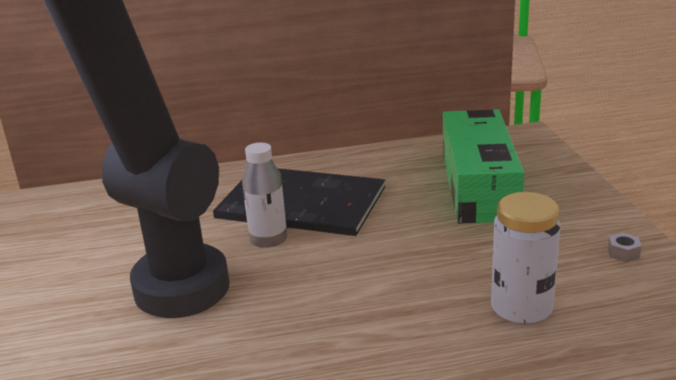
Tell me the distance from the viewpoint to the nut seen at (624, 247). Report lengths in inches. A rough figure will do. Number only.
35

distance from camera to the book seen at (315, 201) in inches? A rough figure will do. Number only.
41

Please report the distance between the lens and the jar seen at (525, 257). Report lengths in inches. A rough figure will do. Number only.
30

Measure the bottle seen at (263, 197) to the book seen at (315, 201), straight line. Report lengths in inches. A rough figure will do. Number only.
5

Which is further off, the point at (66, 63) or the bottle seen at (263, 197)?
point at (66, 63)

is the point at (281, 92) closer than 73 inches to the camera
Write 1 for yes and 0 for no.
1

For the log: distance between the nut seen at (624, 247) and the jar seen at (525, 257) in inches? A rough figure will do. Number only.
7

